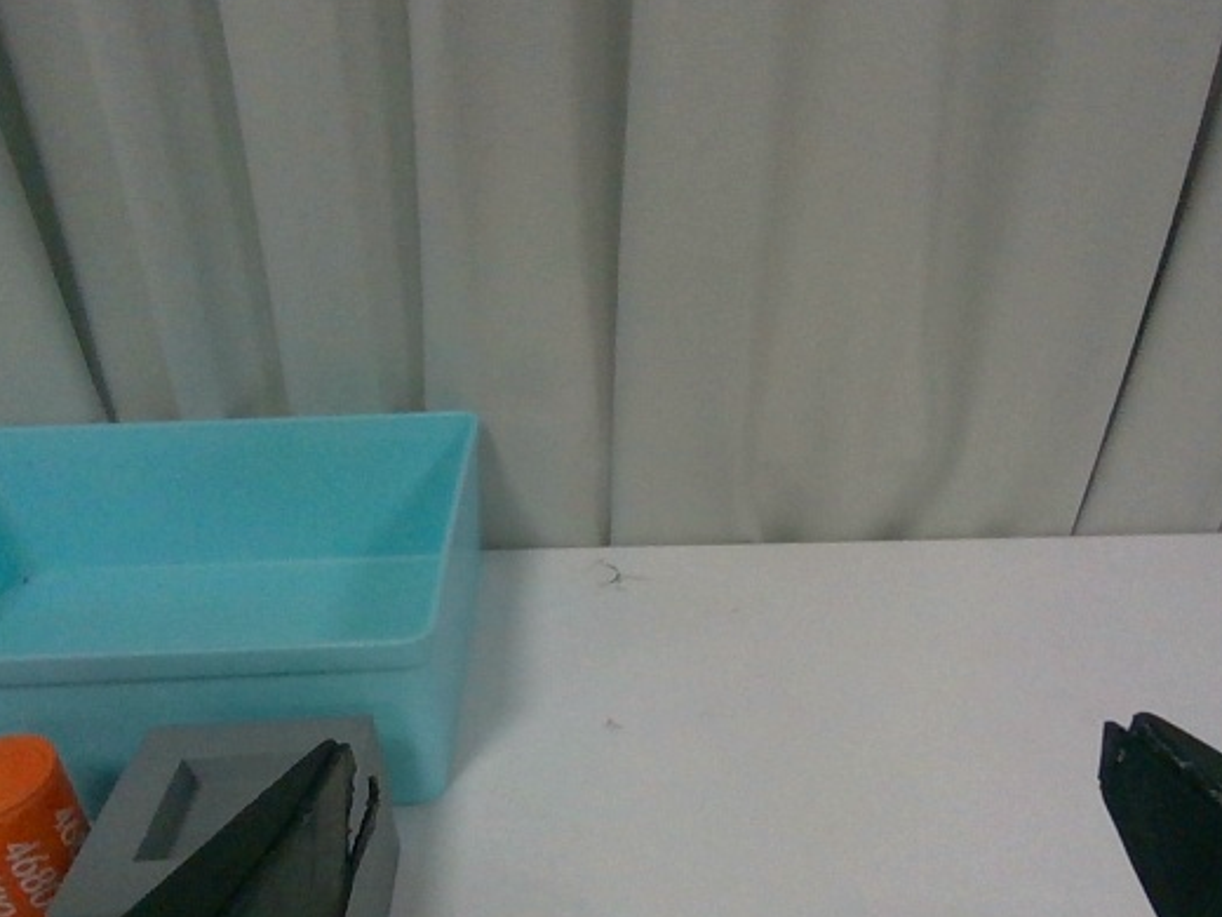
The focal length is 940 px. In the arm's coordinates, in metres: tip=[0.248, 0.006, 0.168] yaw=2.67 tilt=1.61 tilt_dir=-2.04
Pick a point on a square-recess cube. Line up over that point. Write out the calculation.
Square-recess cube: pixel (186, 819)
Going straight down, the gripper lands: below the picture
Gap right in the picture ~ -0.173 m
Gap up in the picture ~ 0.178 m
Picture right, in the arm's axes = (cos(yaw), sin(yaw)) = (cos(2.67), sin(2.67)) = (-0.891, 0.454)
Picture up, in the arm's axes = (-sin(yaw), cos(yaw)) = (-0.454, -0.891)
Move = gap right * picture right + gap up * picture up = -0.173 * (-0.891, 0.454) + 0.178 * (-0.454, -0.891) = (0.073, -0.237) m
Target = tip + move = (0.248, 0.006) + (0.073, -0.237) = (0.321, -0.231) m
Length of the move = sqrt(0.073**2 + (-0.237)**2) = 0.248 m
Lined up before the move (within 0.02 m)? 0.248 >= 0.02, so no
